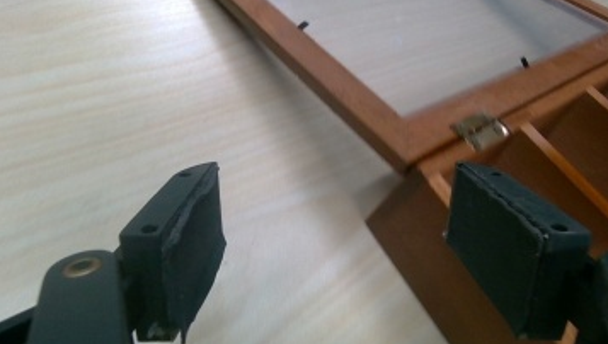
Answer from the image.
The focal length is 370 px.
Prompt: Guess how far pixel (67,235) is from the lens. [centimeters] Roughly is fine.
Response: The depth is 14 centimeters.

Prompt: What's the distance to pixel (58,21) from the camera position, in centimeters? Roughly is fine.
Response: That's 19 centimeters.

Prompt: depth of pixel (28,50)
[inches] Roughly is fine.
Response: Maybe 7 inches.

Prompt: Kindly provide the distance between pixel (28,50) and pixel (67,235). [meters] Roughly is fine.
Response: The distance is about 0.10 meters.

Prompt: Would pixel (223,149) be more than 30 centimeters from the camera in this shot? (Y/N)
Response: N

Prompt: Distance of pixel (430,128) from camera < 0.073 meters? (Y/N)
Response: N

